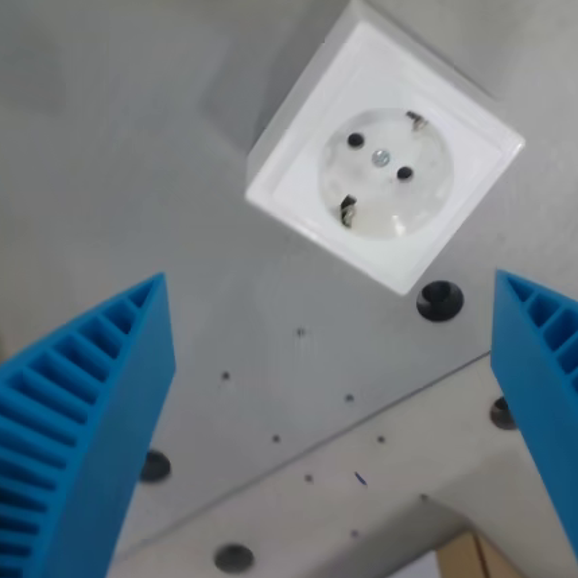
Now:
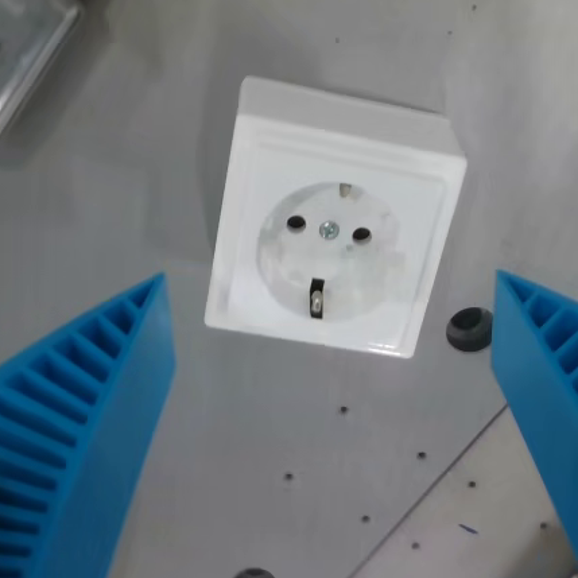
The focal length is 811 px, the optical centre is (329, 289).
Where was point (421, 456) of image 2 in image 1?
[348, 398]
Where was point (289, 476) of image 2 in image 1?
[226, 375]
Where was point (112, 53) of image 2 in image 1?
out of view
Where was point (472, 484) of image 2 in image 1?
[381, 439]
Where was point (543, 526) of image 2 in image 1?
[423, 496]
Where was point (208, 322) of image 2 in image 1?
[249, 195]
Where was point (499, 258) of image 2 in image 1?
[490, 248]
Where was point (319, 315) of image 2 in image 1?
[349, 227]
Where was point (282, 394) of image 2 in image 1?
[254, 297]
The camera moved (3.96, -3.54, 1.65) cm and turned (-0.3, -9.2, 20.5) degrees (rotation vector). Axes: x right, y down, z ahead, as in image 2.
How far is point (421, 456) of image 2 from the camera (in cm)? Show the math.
Same point in image 1: (348, 398)
Lens distortion: small
Without the rotation = (348, 398) rotated by (0.3, 9.2, -20.5) degrees = (514, 359)
Shift in y = 359 - 456 = -97 px
Pixels from centre = 359 - 289 = 70 px
Depth = (focal length * move down - pixels from centre * move ahead) / shift = (811 * (-3.54) - 70 * 1.65) / (-97) = (-2870.94 - 115.5) / (-97) = -2986.44 / (-97) = 30.8 cm
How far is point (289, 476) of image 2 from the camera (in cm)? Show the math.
Same point in image 1: (226, 375)
Lens distortion: small
Without the rotation = (226, 375) rotated by (0.3, 9.2, -20.5) degrees = (390, 378)
Shift in x = 390 - 289 = 101 px
Pixels from centre = 390 - 329 = 61 px
Depth = (focal length * move right - pixels from centre * move ahead) / shift = (811 * 3.96 - 61 * 1.65) / 101 = (3211.56 - 100.65) / 101 = 3110.91 / 101 = 30.8 cm
